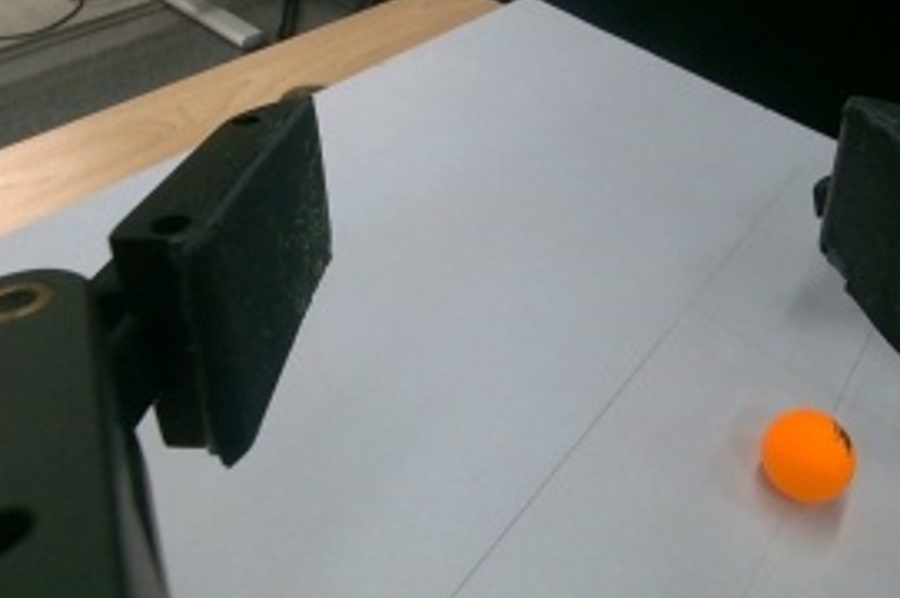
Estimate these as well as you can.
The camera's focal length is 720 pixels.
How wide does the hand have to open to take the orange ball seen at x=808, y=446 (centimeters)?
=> 3.9
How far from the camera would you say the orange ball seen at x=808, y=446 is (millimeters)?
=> 312
